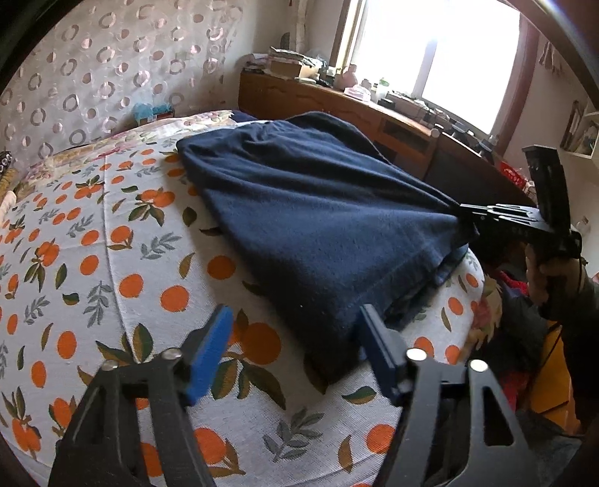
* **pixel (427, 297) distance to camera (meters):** 0.179
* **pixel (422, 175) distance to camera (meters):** 0.711
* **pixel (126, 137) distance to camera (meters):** 0.864
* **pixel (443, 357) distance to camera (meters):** 0.142
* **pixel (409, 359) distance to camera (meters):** 0.069
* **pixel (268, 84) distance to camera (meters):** 1.503
